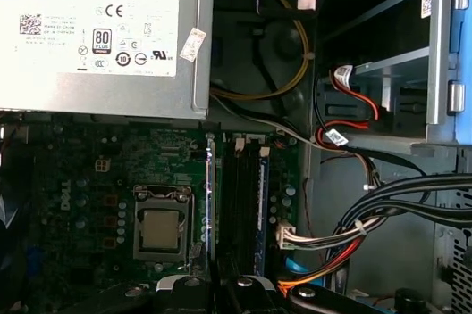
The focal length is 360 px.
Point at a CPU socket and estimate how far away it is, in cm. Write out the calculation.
Pixel: (164, 213)
Edge pixels: (163, 185), (163, 261)
Apparent size = 261 - 185 = 76 px
Real size ≈ 6.5 cm
Distance from the camera = focal length × real size / apparent size = 360 × 6.5 / 76 = 30.8 cm
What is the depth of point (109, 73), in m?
0.166
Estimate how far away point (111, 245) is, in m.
0.301
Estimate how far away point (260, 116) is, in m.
0.310
